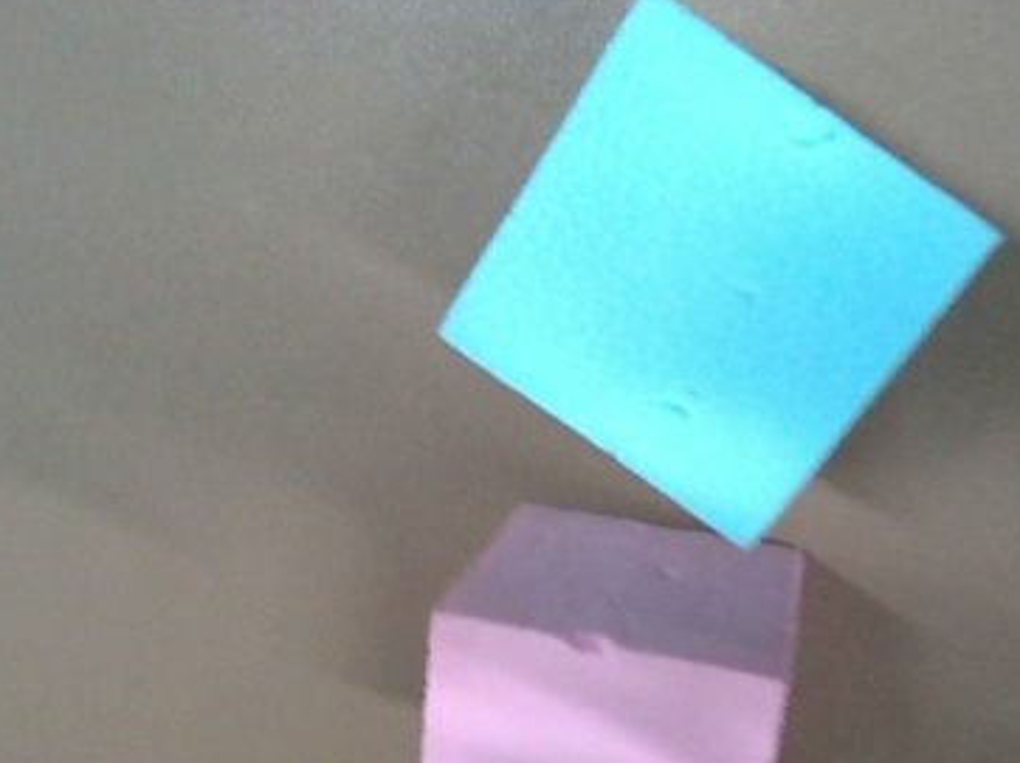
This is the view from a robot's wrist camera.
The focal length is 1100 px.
Measured in 3D, the distance from the pink block at 612,657 to the teal-blue block at 711,271 is 67 millimetres.
The pink block at 612,657 lies at roughly 185 millimetres from the camera.
To grasp the teal-blue block at 711,271, the gripper must open about 59 millimetres.
